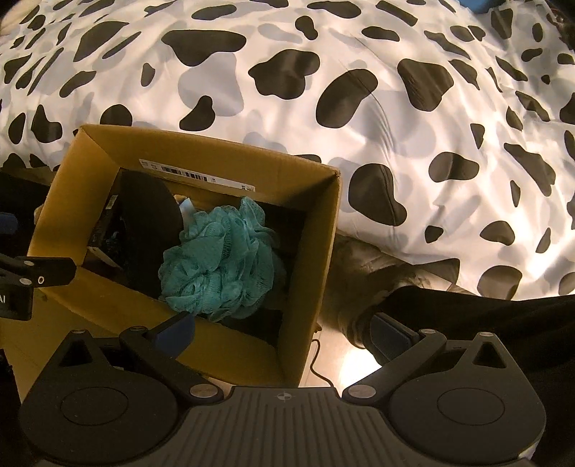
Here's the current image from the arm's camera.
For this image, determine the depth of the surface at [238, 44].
9.3in.

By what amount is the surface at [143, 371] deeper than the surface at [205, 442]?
1.2in.

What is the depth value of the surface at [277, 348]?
9.2in.

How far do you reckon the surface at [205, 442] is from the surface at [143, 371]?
1.7in.

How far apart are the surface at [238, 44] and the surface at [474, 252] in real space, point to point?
14.6in.

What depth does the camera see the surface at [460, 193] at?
9.2in.

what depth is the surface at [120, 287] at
9.4in.

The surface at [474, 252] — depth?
10.7in.

